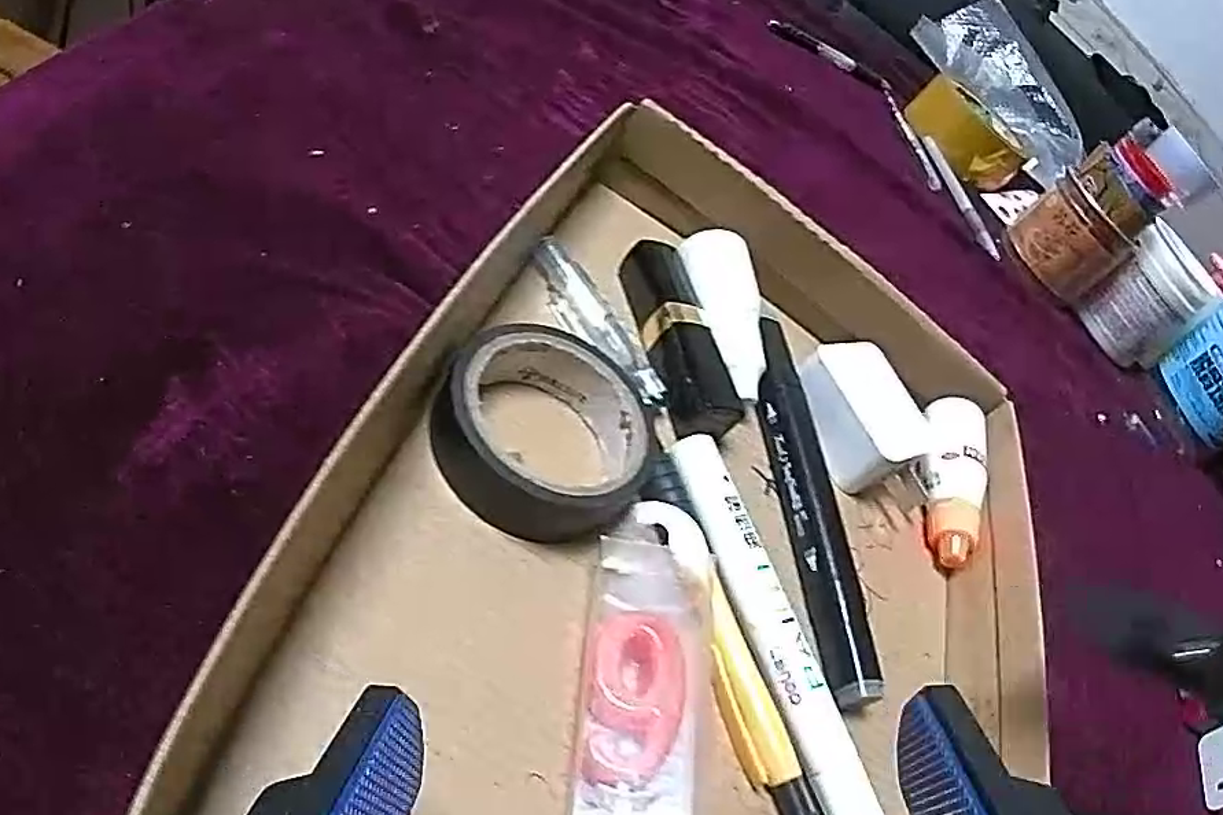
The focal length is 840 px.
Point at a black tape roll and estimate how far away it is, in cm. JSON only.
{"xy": [545, 360], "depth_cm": 22.4}
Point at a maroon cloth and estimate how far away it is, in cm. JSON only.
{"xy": [140, 303], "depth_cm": 17.0}
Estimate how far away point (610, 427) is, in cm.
22.9
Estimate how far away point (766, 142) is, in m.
0.425
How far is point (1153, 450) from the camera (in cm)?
55.2
